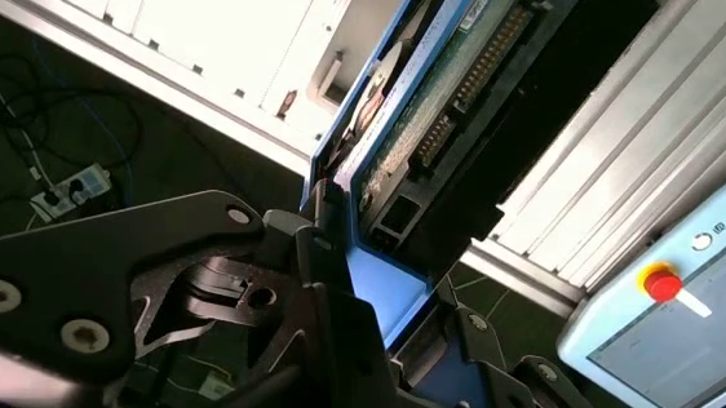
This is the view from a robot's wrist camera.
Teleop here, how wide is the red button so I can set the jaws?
2.8 cm
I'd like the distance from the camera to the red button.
46.9 cm
